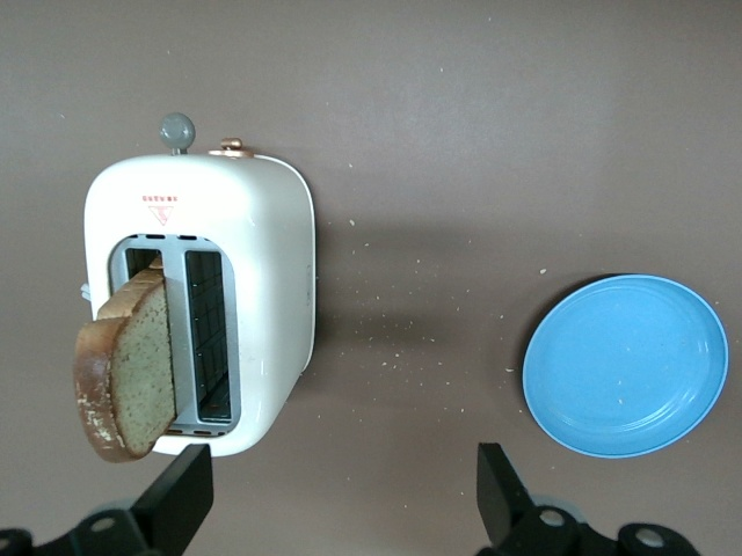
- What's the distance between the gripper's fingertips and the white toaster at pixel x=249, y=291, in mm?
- 166 millimetres
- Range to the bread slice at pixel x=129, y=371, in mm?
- 264 millimetres
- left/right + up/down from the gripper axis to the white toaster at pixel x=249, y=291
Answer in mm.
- left by 74 millimetres / up by 44 millimetres
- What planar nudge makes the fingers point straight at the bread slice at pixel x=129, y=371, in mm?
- left by 135 millimetres / up by 1 millimetre
